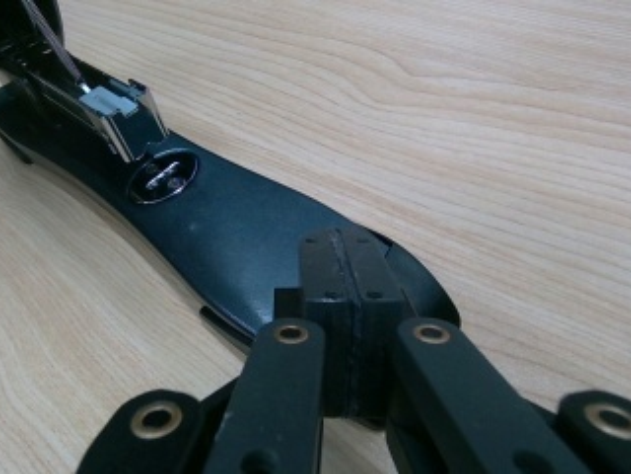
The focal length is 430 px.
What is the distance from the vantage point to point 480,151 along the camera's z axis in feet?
0.536

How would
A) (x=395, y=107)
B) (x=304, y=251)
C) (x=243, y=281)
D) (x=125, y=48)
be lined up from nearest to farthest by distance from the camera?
(x=304, y=251) → (x=243, y=281) → (x=395, y=107) → (x=125, y=48)

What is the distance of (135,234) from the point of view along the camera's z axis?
158 mm

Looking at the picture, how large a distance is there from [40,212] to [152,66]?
110mm

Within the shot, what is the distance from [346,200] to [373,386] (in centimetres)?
8.9

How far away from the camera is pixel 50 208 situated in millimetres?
173

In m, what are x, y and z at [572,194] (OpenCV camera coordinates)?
(0.085, -0.014, 0.145)

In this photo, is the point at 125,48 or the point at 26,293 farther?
the point at 125,48

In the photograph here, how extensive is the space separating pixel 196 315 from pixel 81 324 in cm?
3.9

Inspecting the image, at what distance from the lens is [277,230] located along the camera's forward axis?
0.431ft

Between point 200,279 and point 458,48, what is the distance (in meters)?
0.168

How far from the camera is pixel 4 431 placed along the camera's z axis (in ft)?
0.383

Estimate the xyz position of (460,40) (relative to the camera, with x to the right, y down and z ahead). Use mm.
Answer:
(71, -96, 213)

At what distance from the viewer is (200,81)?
0.220 m

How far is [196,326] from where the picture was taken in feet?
0.429

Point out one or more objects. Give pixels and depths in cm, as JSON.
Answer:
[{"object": "metal staple channel", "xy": [117, 113], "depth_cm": 12.8}]

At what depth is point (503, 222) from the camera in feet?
0.465

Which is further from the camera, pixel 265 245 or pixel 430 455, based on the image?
pixel 265 245
